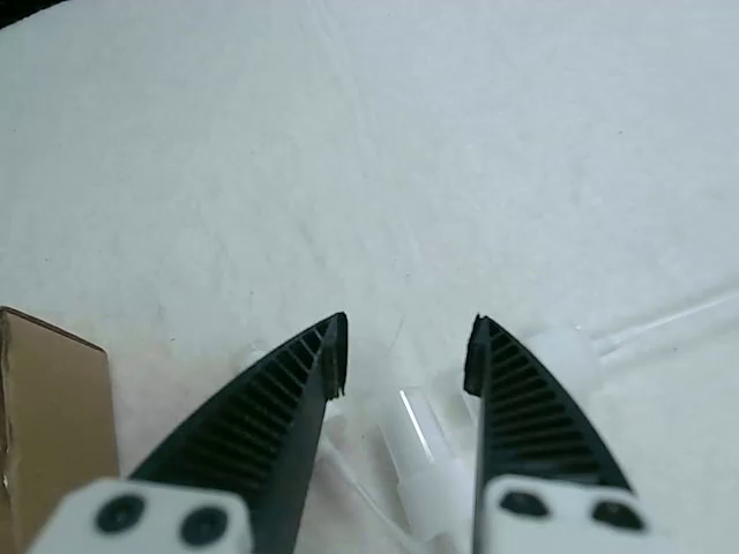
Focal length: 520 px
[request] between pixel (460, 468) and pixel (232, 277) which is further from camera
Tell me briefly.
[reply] Of the two, pixel (460, 468) and pixel (232, 277), the farther is pixel (232, 277).
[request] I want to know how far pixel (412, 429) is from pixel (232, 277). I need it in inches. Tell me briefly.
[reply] Pixel (412, 429) and pixel (232, 277) sit about 4.6 in from each other.
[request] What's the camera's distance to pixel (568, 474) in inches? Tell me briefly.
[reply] The camera sees pixel (568, 474) at a depth of 3.5 in.
